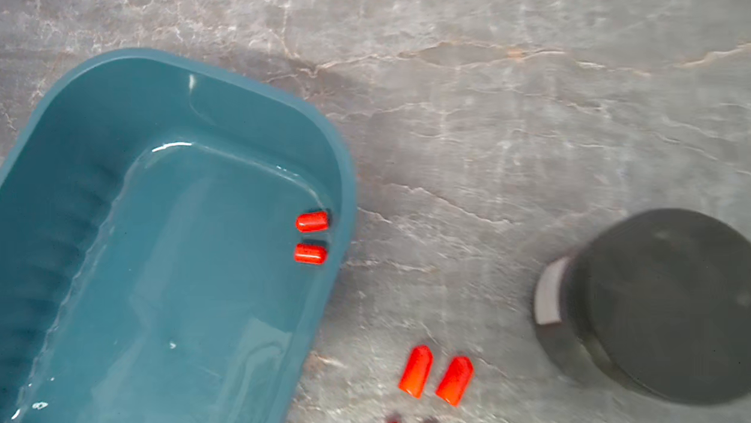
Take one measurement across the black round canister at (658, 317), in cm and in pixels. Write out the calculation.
Physical size ≈ 6.8 cm
Edges: (642, 392), (683, 210)
Size in pixels = sqrt((683 - 642)^2 + (392 - 210)^2) = 187 px
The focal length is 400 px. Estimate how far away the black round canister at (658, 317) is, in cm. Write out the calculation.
Distance = focal length * physical size / size in pixels = 400 * 6.8 / 187 = 14.5 cm
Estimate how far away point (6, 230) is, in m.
0.197
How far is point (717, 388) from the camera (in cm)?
14.2
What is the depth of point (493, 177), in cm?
22.8
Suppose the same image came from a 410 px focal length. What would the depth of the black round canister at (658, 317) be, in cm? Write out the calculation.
Distance = focal length * physical size / size in pixels = 410 * 6.8 / 187 = 14.9 cm
